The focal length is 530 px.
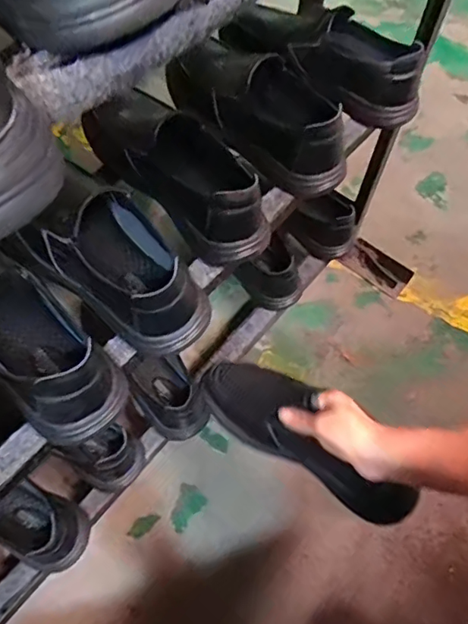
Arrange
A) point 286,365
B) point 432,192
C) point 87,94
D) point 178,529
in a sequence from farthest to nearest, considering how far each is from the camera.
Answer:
point 432,192, point 286,365, point 178,529, point 87,94

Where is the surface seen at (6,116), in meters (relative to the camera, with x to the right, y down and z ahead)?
(-0.070, -0.060, 0.164)

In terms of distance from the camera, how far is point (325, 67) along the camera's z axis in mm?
647

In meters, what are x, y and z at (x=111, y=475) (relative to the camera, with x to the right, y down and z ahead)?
(-0.165, 0.220, 0.719)

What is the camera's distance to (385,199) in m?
1.10

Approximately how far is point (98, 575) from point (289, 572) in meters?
0.27

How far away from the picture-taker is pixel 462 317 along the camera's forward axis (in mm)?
991

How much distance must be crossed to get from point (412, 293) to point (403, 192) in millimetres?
263

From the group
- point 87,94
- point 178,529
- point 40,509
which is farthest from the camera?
point 178,529

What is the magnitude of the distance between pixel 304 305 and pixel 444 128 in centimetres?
62.9

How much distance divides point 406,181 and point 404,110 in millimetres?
568

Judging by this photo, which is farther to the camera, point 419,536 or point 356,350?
point 356,350

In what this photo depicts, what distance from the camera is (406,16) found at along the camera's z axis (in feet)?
4.95

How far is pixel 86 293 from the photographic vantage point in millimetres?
504

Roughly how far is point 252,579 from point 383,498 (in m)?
0.30

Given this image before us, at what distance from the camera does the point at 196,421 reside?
0.74 metres

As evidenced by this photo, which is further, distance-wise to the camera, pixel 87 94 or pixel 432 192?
pixel 432 192

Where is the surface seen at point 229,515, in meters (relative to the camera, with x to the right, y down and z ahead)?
(-0.007, 0.310, 0.813)

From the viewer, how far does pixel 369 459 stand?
1.589ft

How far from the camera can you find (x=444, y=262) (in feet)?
3.52

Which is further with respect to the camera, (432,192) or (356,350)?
(432,192)

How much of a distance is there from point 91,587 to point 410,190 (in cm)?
96.8

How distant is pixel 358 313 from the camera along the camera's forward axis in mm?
981
